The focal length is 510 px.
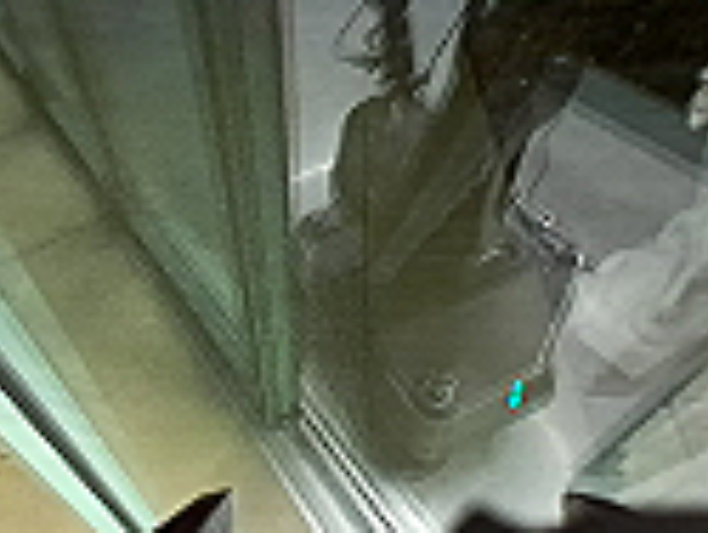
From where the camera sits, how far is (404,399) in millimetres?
944

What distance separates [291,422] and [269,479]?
0.135m

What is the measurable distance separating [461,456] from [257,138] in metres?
0.826

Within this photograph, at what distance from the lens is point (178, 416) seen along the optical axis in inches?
47.28

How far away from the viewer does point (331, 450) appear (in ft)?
3.748

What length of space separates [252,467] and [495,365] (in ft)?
1.972

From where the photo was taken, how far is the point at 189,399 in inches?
49.08

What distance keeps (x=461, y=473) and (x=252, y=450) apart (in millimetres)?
474

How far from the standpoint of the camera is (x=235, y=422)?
1.220m

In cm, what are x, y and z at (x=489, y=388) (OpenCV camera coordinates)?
(25.2, 22.7, 96.4)

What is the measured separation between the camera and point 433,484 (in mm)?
1102

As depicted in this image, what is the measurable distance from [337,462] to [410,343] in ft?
1.199

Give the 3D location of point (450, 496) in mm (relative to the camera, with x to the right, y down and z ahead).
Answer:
(203, 488, 1094)

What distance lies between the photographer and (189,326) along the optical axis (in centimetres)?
135.4

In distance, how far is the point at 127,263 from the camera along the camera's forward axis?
54.83 inches

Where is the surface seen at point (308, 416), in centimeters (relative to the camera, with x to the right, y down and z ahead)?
(-10.3, 34.0, 115.5)

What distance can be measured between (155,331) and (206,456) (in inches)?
13.80

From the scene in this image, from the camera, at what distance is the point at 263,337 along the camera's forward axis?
36.13 inches
